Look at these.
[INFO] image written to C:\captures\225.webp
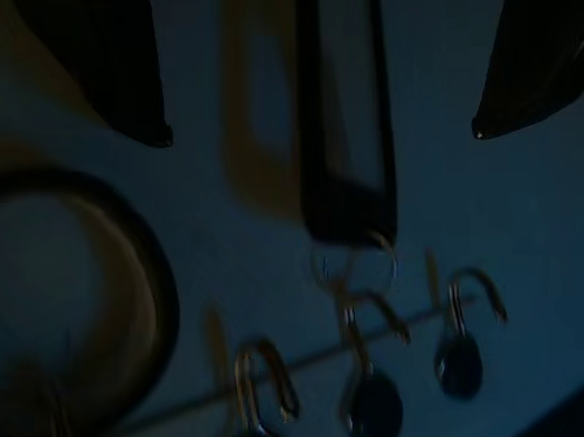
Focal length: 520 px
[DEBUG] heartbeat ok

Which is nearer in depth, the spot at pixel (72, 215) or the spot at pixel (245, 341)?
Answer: the spot at pixel (72, 215)
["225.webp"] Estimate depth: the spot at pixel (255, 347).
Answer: ~13 cm
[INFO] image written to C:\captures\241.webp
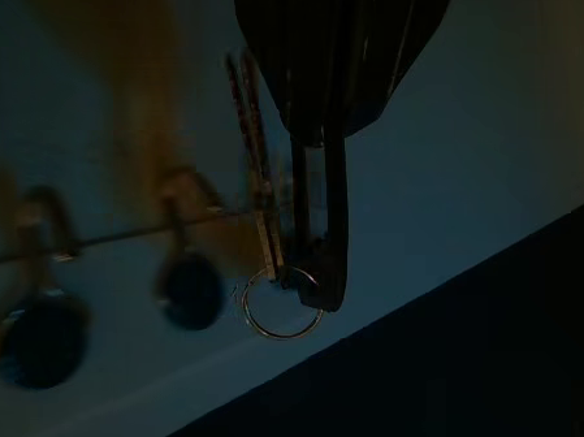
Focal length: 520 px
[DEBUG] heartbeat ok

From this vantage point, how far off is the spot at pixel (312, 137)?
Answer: ~10 cm
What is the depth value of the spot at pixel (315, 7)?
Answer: ~7 cm
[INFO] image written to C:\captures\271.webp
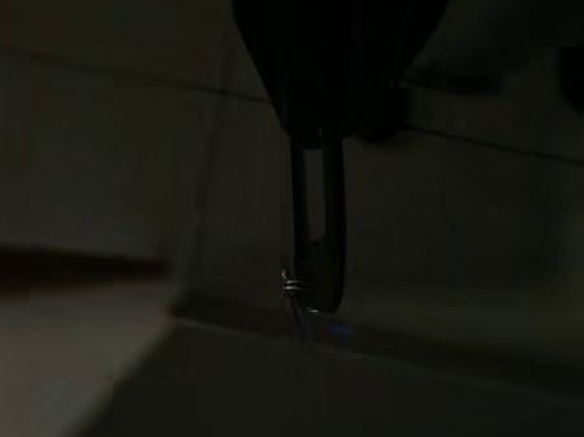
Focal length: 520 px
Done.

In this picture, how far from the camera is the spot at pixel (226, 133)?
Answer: ~67 cm
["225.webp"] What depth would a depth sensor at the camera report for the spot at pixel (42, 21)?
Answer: ~7 cm
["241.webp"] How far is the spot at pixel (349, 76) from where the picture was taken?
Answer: ~8 cm
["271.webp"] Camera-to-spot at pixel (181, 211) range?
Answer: ~68 cm
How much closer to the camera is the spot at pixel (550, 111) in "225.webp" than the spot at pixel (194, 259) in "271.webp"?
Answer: 59 cm
